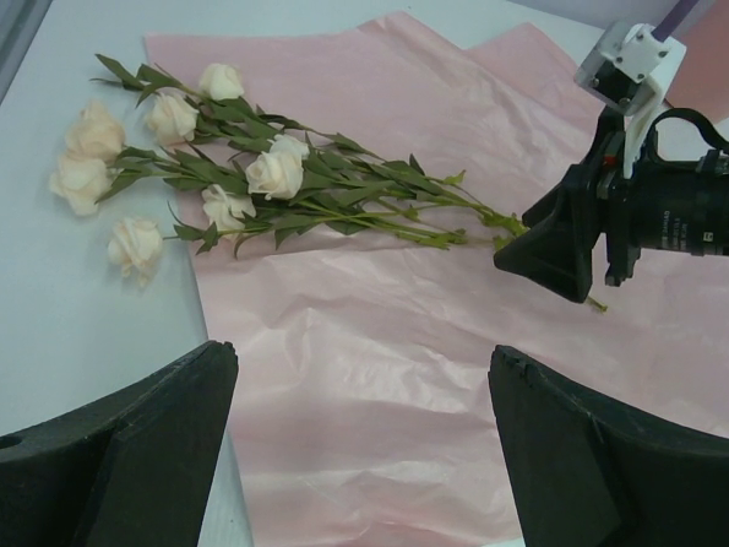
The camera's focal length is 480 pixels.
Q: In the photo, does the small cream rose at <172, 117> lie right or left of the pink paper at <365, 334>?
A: left
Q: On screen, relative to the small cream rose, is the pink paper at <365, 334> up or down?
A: down
